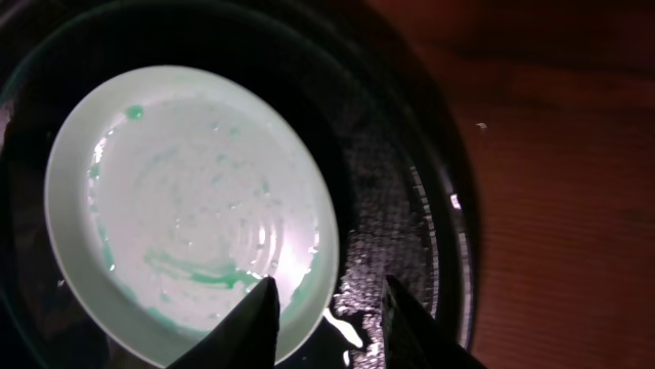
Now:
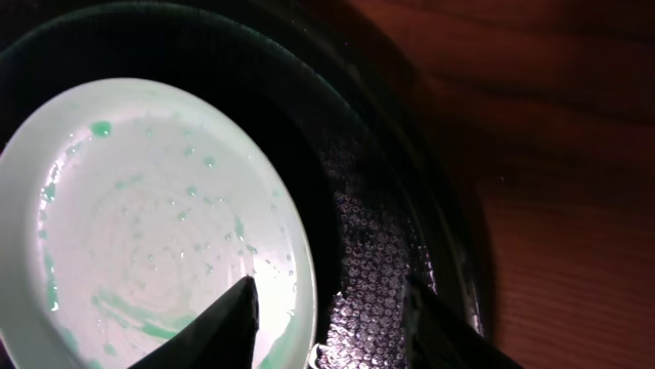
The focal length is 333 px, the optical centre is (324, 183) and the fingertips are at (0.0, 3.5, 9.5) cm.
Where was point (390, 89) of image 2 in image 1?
[384, 59]
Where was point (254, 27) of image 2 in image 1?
[261, 11]
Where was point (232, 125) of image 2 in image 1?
[253, 97]
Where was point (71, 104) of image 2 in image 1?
[108, 92]
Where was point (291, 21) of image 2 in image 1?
[295, 5]
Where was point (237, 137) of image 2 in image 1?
[257, 108]
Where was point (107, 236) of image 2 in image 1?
[152, 203]
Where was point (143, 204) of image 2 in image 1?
[180, 173]
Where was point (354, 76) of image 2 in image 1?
[355, 51]
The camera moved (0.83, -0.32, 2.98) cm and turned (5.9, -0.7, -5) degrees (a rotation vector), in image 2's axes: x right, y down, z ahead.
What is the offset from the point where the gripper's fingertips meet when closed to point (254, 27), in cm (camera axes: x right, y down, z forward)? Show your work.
Match in image 1: (261, 11)
Lens distortion: small
Without the rotation = (261, 11) rotated by (-5.9, 0.7, 5) degrees = (281, 48)
Shift in x = 281 - 254 = 27 px
Pixels from centre = 281 - 324 = -43 px
Depth = (focal length * move right - pixels from centre * move ahead) / shift = (333 * 0.83 - (-43) * 2.98) / 27 = (276.39 - (-128.14)) / 27 = 404.53 / 27 = 15.0 cm
Right of the camera = (x - centre x) * depth / focal length = (254 - 324) * 15.0 / 333 = -3.2 cm
Down from the camera = (y - centre y) * depth / focal length = (27 - 183) * 15.0 / 333 = -7.0 cm
From the fingertips = (right, down, depth) - fingertips = (-3.2, -7.0, 15.0) - (0.0, 3.5, 9.5) = (-3.2, -10.5, 5.5) cm
Would the fingertips close on that exact spot? no
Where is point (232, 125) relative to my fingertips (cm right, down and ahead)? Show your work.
Match in image 1: (253, 97)
Lens distortion: small
Without the rotation = (253, 97) rotated by (-5.9, 0.7, 5) degrees = (265, 127)
Shift in x = 265 - 232 = 33 px
Pixels from centre = 265 - 324 = -59 px
Depth = (focal length * move right - pixels from centre * move ahead) / shift = (333 * 0.83 - (-59) * 2.98) / 33 = (276.39 - (-175.82)) / 33 = 452.21 / 33 = 13.7 cm
Right of the camera = (x - centre x) * depth / focal length = (232 - 324) * 13.7 / 333 = -3.8 cm
Down from the camera = (y - centre y) * depth / focal length = (125 - 183) * 13.7 / 333 = -2.4 cm
From the fingertips = (right, down, depth) - fingertips = (-3.8, -2.4, 13.7) - (0.0, 3.5, 9.5) = (-3.8, -5.9, 4.2) cm
Would the fingertips close on that exact spot? no
